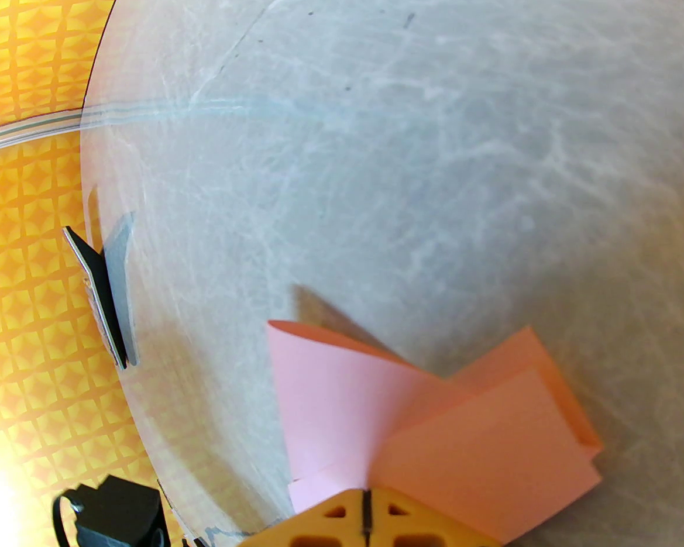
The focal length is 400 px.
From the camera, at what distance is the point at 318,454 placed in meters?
0.100

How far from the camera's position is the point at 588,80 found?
0.037 metres

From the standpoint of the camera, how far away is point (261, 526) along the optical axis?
0.171 meters

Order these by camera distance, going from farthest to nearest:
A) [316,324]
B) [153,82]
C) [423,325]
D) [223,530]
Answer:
[223,530] → [153,82] → [316,324] → [423,325]

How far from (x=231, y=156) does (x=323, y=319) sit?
55 mm

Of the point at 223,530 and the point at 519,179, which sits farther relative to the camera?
the point at 223,530

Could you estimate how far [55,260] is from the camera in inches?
21.99

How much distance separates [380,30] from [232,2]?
0.067 metres

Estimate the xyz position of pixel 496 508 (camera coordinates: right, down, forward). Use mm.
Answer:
(29, 44, 59)

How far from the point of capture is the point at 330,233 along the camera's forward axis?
0.080 metres

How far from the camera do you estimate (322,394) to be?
9.2cm

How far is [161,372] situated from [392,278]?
22.8 cm

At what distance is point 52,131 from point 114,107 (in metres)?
0.486

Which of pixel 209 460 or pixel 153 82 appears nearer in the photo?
pixel 153 82

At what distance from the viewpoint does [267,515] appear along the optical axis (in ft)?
0.516

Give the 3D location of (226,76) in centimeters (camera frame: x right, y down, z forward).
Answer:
(-3.5, -5.9, 10.2)

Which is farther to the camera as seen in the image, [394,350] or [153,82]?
[153,82]

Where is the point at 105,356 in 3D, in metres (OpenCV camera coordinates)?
(-0.443, 0.145, 0.614)

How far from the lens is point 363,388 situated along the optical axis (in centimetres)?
8.0

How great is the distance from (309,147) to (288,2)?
40mm

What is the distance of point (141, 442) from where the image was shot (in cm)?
64.0

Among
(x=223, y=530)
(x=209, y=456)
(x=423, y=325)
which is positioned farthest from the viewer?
(x=223, y=530)

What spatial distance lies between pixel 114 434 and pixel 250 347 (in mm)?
698
